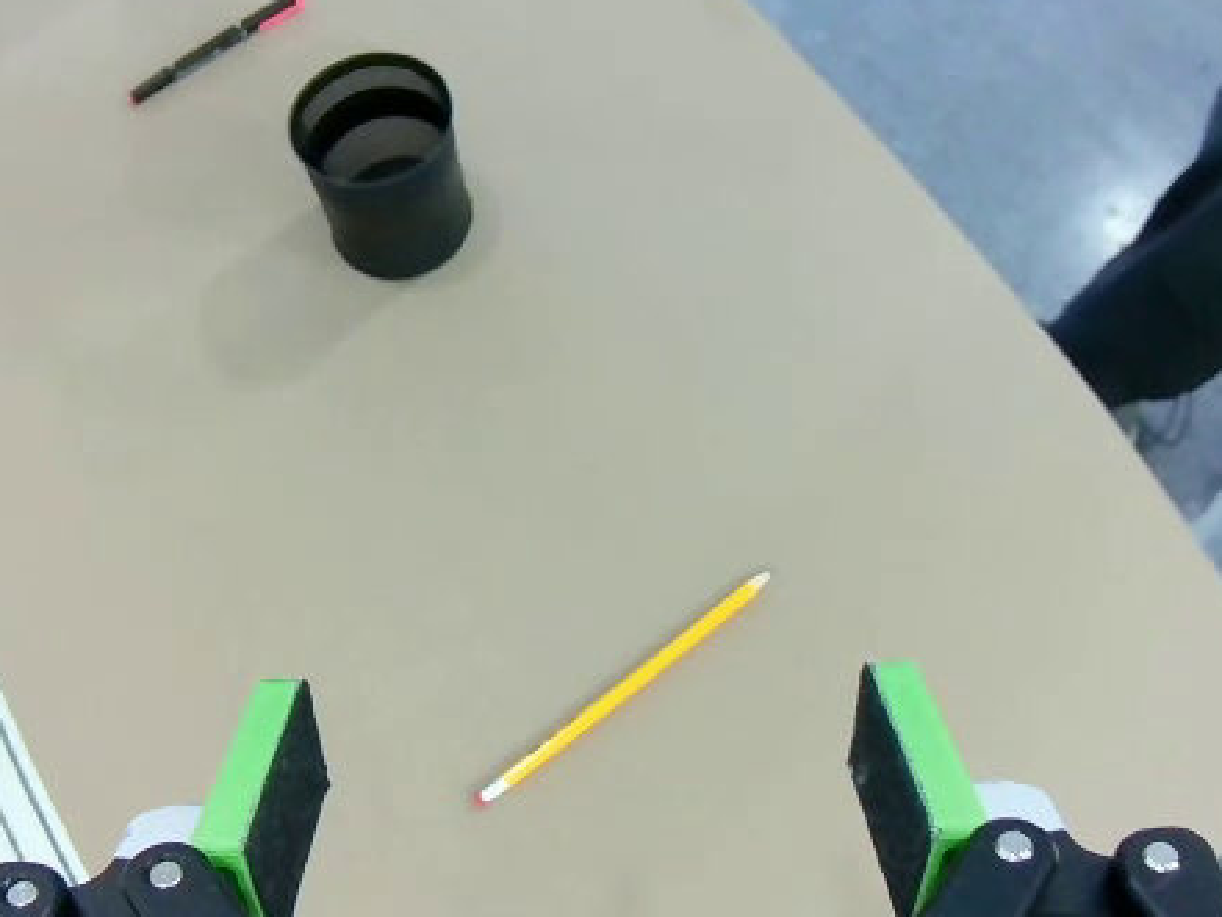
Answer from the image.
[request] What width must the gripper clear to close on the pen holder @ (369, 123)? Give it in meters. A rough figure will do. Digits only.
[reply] 0.07
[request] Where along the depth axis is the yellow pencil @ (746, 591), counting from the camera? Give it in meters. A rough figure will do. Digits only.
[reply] 0.48
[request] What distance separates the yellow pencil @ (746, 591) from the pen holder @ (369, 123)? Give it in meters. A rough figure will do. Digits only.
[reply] 0.32
